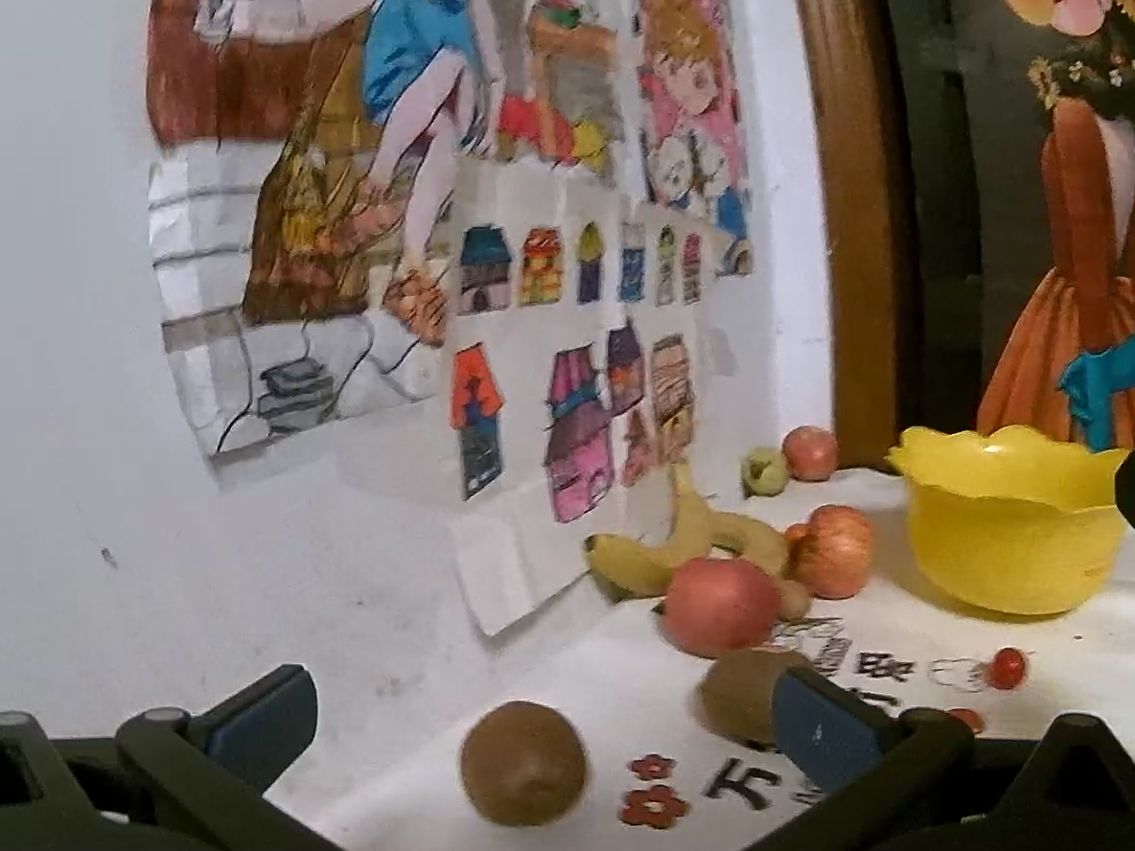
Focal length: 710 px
Test: the plain kiwi at pixel (524, 754) width greater than 3 in? (Y/N)
N
Distance of the plain kiwi at pixel (524, 754) from the lens?
about 11.2 in
